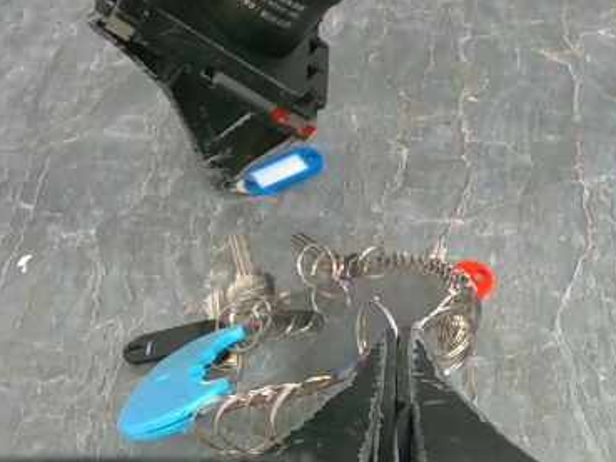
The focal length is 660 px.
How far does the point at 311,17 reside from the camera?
0.272 metres

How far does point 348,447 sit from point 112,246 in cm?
30.7

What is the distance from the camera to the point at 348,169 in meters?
0.387

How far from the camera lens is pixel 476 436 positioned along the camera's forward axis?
0.085 m

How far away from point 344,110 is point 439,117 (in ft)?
0.197

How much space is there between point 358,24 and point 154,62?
21.9 centimetres

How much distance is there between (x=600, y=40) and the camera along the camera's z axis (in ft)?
1.446

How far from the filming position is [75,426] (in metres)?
0.304

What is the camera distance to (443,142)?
0.392 m

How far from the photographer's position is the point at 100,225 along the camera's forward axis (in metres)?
0.379

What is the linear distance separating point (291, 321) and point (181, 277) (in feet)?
0.213

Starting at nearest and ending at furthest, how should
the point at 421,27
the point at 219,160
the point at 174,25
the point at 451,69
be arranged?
the point at 174,25 → the point at 219,160 → the point at 451,69 → the point at 421,27

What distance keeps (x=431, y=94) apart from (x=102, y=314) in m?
0.237

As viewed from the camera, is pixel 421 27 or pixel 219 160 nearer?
pixel 219 160

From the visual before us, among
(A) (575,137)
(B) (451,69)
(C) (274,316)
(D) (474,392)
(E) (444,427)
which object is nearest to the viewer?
(E) (444,427)

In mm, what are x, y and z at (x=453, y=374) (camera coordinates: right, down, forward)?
(67, 67, 296)

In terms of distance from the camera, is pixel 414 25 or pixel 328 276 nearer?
pixel 328 276

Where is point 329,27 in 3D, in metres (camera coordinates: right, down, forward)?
(0.017, -0.145, 0.475)

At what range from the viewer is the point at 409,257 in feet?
1.105

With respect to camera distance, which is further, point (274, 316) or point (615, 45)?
point (615, 45)

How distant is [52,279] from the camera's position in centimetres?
35.9

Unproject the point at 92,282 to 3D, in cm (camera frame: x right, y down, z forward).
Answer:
(-10.9, 2.7, 35.5)
